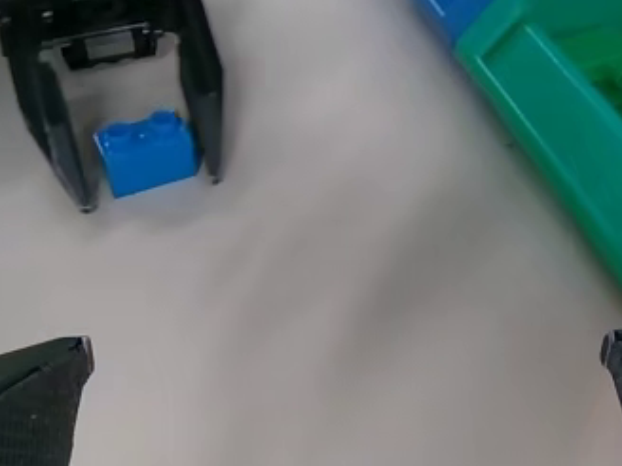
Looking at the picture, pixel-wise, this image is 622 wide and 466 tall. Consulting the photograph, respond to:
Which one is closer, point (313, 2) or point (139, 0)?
point (139, 0)

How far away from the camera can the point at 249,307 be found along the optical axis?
0.24 m

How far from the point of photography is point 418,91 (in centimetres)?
32.4

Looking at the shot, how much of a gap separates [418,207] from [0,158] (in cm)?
15.5

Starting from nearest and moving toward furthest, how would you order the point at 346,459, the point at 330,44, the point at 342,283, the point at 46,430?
1. the point at 46,430
2. the point at 346,459
3. the point at 342,283
4. the point at 330,44

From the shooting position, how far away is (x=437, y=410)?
21.7 cm

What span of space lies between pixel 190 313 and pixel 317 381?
1.93 inches

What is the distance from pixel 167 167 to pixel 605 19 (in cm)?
17.1

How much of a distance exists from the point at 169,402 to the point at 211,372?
0.02m

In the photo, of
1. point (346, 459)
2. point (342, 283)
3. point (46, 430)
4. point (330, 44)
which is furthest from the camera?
point (330, 44)

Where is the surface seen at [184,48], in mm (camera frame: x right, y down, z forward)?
(-47, -69, 288)

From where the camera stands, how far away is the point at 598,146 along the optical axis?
23.2 centimetres

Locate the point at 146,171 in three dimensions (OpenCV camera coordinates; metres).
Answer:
(-0.057, -0.021, 0.265)

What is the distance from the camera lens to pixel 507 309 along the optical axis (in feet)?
0.79

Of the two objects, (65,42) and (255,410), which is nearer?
(255,410)

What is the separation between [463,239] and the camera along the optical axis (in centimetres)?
26.4

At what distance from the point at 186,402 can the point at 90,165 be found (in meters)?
0.10

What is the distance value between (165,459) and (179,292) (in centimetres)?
6.1

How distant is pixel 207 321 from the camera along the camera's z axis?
0.791 ft

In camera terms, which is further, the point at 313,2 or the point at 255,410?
the point at 313,2

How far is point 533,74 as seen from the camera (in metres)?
0.26

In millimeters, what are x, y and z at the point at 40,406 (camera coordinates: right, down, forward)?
(-30, 19, 81)

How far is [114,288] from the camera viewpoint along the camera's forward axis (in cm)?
25.0
